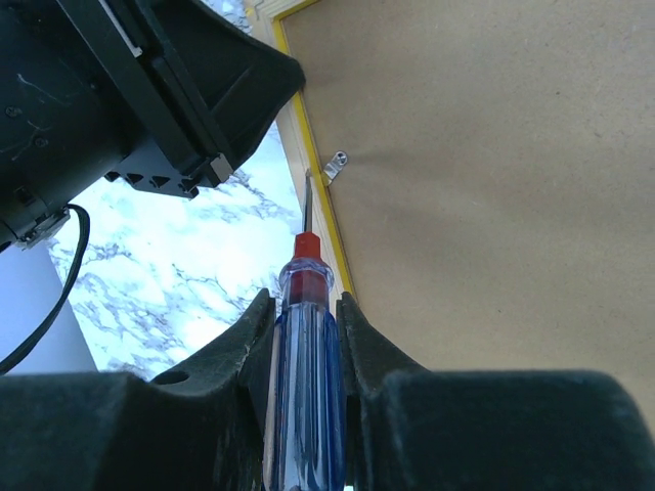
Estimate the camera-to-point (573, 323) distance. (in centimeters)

19.0 centimetres

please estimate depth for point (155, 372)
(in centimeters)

46.2 centimetres

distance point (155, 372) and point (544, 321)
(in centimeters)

42.2 centimetres

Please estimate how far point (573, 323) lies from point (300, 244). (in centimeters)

13.7 centimetres

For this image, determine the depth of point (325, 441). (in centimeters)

9.5 centimetres

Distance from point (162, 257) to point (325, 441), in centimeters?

31.1 centimetres

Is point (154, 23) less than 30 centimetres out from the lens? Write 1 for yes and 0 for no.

1

